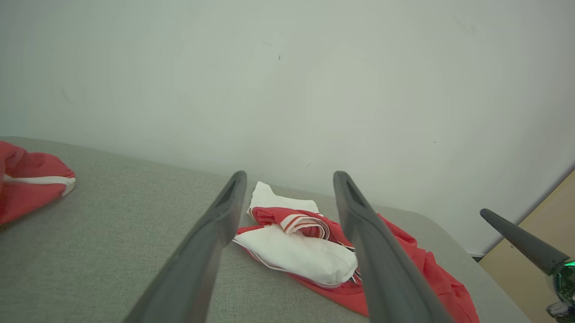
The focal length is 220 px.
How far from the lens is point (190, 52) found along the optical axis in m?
0.441

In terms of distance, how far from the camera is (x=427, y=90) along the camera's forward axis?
60.3 centimetres

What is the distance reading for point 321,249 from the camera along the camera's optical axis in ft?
0.900

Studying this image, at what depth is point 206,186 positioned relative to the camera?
1.238 feet

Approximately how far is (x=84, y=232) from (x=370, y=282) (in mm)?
297

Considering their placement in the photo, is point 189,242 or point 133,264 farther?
point 133,264

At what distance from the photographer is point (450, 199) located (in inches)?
33.13

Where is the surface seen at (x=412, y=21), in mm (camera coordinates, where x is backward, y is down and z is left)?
(-509, -319, -299)

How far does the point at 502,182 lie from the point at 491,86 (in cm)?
46.9

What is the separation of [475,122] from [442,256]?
19.11 inches

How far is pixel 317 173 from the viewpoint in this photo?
2.140 feet

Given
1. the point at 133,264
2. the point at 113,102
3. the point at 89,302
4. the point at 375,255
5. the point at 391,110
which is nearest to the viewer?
the point at 375,255

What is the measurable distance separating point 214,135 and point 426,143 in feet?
2.086

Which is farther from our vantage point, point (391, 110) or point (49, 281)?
point (391, 110)

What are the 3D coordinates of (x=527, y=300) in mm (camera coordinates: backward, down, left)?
(-848, 604, -1009)

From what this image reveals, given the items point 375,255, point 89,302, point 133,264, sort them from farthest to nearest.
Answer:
1. point 133,264
2. point 89,302
3. point 375,255

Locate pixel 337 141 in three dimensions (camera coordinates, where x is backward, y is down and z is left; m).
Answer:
(-0.612, -0.040, -0.141)

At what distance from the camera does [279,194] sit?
44.4cm

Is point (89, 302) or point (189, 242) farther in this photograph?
point (89, 302)

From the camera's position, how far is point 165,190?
330 mm

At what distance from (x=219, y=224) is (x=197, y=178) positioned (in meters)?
0.343

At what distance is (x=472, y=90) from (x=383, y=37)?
0.360 meters

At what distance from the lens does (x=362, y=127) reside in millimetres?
608
